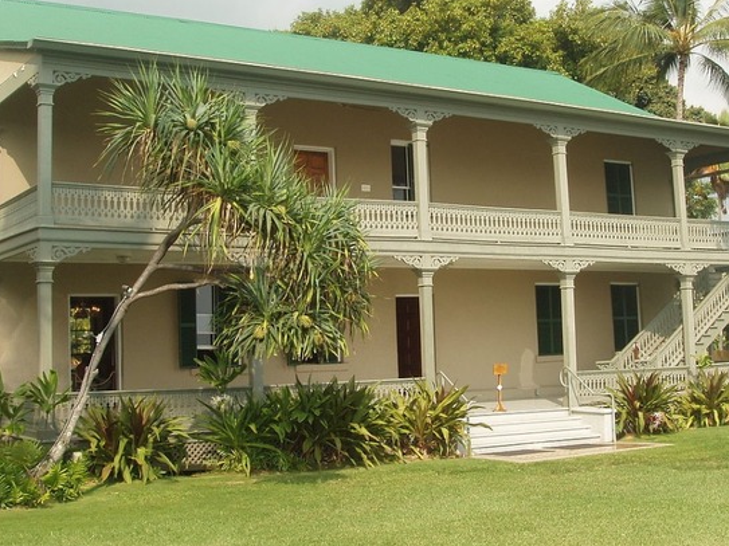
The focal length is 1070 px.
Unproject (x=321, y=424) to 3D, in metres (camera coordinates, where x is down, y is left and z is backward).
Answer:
(2.27, 0.64, -16.01)

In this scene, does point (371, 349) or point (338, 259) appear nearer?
point (338, 259)

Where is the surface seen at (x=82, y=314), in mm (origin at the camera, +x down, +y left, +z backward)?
(721, 4891, -18680)

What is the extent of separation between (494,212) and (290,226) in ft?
26.6

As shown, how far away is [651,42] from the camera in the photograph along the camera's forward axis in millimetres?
31082

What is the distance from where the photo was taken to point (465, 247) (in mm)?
19703

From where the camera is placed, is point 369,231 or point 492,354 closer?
point 369,231

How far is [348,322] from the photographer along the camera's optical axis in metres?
14.1

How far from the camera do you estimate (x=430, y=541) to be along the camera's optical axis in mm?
10345

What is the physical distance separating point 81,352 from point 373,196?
6622 millimetres

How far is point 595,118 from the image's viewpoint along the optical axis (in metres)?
21.4

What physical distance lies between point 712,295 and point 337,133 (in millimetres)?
9022

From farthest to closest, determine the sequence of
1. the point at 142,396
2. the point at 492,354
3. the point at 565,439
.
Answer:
the point at 492,354 → the point at 565,439 → the point at 142,396

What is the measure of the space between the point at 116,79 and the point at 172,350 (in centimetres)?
517

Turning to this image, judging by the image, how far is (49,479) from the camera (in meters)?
13.4

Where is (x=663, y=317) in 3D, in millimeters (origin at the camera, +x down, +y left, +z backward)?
(991, -6696, -23715)

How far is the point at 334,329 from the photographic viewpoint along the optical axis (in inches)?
521

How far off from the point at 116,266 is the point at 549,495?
9.41 metres

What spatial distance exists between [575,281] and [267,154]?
1305 centimetres

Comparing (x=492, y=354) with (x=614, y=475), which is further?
(x=492, y=354)

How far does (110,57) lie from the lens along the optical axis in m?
16.0

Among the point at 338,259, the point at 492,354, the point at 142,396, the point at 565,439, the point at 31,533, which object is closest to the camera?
the point at 31,533

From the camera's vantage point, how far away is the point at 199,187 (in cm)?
1326
